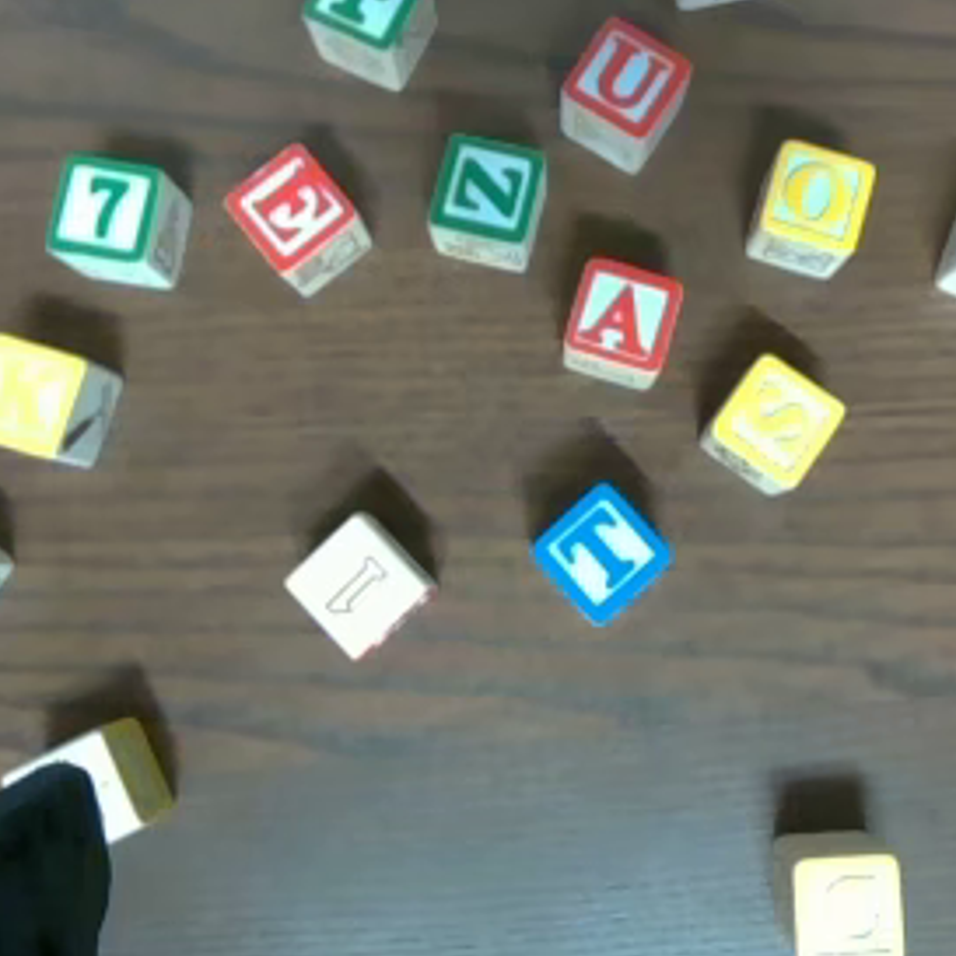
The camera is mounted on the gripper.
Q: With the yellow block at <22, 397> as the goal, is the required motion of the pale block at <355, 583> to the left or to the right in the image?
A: left
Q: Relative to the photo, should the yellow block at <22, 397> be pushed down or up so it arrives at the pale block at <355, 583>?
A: down
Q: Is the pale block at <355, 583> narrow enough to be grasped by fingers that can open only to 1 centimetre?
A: no
